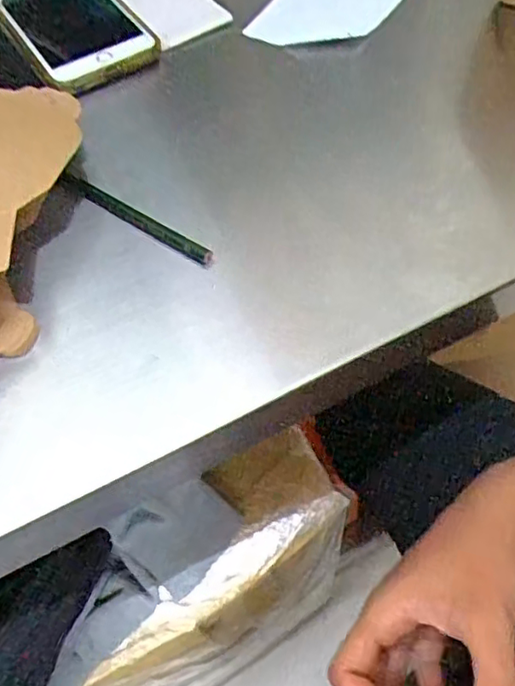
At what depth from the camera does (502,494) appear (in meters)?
0.36

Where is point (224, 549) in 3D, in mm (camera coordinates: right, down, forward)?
(-28, 176, 539)

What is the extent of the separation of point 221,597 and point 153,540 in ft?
0.25

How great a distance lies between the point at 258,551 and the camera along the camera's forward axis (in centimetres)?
54.2

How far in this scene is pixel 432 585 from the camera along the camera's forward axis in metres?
0.34

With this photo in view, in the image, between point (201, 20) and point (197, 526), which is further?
point (197, 526)

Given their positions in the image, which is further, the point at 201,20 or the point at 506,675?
the point at 201,20

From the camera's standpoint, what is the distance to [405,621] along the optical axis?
340mm

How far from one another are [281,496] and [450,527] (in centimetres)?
21.6

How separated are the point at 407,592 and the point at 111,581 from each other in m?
0.26

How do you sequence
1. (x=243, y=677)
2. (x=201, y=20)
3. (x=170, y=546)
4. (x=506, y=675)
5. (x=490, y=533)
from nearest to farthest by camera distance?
(x=506, y=675), (x=490, y=533), (x=201, y=20), (x=170, y=546), (x=243, y=677)

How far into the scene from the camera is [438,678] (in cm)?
38.2

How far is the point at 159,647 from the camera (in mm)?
513

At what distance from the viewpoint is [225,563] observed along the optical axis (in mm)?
538

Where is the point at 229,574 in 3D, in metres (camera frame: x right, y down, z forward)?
(-0.024, 0.197, 0.537)

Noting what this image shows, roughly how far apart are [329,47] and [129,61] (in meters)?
0.14

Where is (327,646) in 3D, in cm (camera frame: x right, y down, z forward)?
(10.7, 46.3, 96.3)

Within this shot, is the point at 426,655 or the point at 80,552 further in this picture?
the point at 80,552

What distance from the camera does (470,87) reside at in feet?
1.63

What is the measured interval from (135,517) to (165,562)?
47 millimetres

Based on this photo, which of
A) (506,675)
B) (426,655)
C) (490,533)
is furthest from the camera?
(426,655)

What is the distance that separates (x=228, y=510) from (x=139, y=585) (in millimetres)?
94

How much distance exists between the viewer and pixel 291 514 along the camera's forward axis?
554 mm
